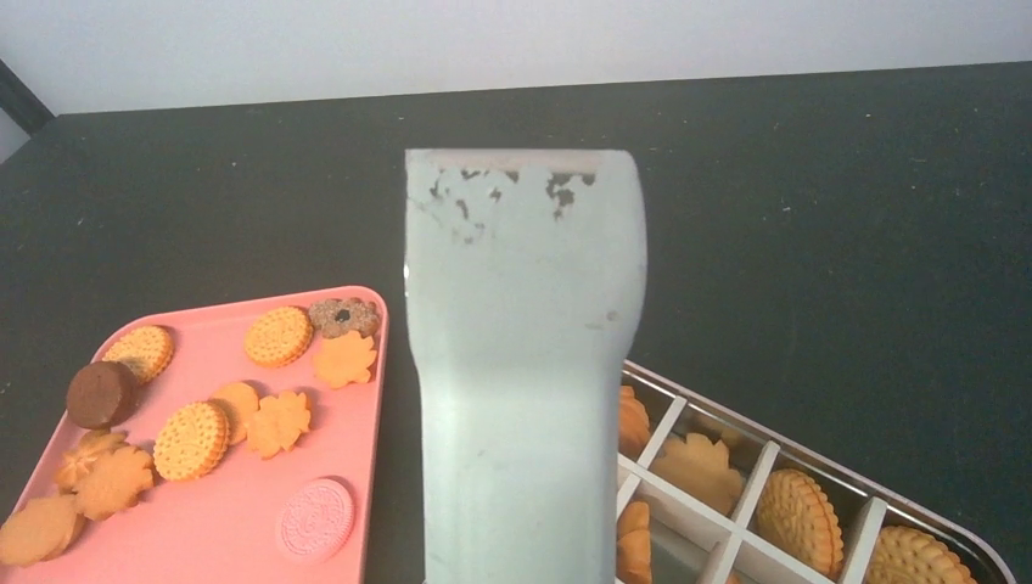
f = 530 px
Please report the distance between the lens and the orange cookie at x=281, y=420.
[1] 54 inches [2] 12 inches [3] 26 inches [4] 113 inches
2
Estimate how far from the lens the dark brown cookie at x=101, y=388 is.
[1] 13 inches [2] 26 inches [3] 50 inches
1
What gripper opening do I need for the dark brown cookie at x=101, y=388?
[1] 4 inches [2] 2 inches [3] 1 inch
2
